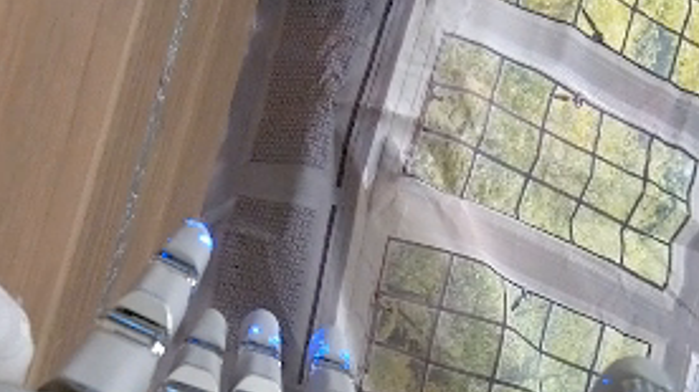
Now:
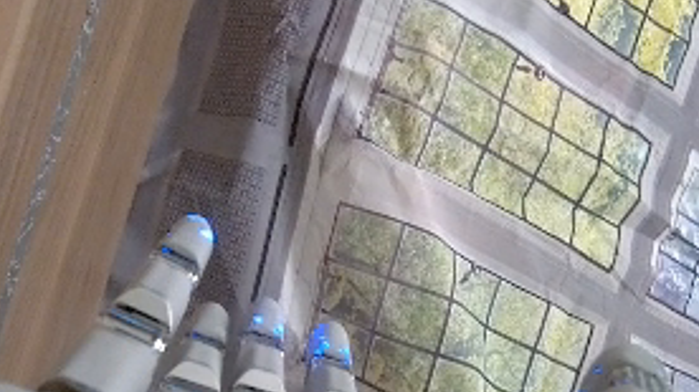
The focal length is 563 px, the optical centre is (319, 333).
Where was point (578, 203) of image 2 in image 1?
[626, 223]
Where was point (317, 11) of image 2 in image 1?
[358, 60]
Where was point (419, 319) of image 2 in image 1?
[472, 346]
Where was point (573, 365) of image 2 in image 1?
hidden
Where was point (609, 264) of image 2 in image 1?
[662, 282]
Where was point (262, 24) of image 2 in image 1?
[307, 76]
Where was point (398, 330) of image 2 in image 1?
[452, 357]
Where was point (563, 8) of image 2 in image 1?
[597, 37]
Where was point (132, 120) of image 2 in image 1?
[193, 173]
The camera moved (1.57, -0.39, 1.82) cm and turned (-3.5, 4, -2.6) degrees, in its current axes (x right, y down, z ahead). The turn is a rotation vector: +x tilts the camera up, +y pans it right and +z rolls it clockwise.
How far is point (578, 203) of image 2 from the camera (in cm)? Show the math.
Match in image 1: (626, 223)
Lens distortion: small, but non-square pixels can throw off triangulation
Depth by eye ≈ 65.5 cm
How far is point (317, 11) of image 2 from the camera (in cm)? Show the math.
Match in image 1: (358, 60)
Lens distortion: small, but non-square pixels can throw off triangulation
Depth by eye ≈ 58.6 cm
